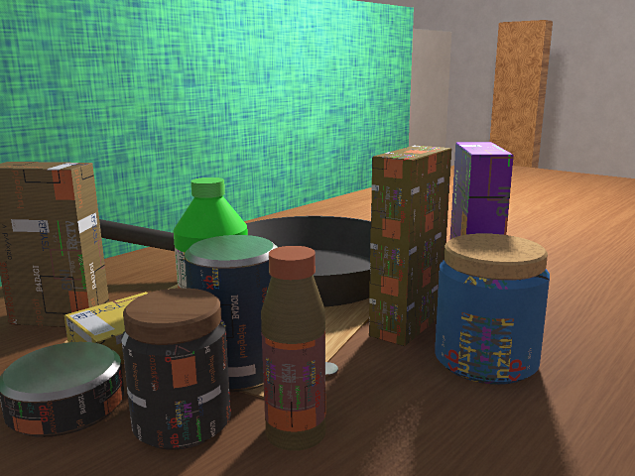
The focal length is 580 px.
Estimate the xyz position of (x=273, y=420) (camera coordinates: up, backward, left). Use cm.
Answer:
(-12.3, -39.0, 3.0)

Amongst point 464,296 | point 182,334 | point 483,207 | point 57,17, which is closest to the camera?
point 182,334

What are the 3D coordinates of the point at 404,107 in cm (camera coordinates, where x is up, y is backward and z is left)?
(36.4, -162.0, -24.2)

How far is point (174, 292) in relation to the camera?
1.362 ft

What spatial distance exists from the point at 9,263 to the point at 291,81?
830mm

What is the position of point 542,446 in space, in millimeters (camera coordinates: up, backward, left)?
(-142, -393, -152)

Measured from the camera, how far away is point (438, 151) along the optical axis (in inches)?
20.85

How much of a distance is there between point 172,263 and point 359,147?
838 millimetres

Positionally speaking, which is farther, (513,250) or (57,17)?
(57,17)

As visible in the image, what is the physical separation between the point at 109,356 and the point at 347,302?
0.26m

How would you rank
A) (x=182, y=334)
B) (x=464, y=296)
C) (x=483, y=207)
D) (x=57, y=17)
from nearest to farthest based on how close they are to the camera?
(x=182, y=334)
(x=464, y=296)
(x=483, y=207)
(x=57, y=17)

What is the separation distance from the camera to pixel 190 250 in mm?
450

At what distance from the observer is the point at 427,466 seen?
0.38 meters

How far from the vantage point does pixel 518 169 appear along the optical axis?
4.652ft

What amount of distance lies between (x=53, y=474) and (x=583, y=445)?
35.1cm

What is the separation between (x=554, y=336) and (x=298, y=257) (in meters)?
0.31

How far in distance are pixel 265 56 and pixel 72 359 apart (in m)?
0.89

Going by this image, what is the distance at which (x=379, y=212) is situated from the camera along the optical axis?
514 mm

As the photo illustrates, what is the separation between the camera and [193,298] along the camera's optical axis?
402 millimetres

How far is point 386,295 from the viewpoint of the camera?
20.90 inches

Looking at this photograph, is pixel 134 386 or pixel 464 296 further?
pixel 464 296

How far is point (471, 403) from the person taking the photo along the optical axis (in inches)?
17.49

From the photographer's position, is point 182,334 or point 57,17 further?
point 57,17
